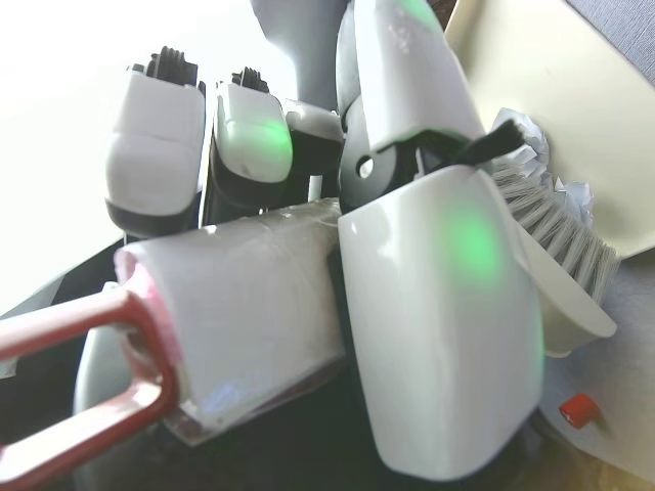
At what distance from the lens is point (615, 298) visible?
23.5 centimetres

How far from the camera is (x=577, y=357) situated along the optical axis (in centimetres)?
33.5
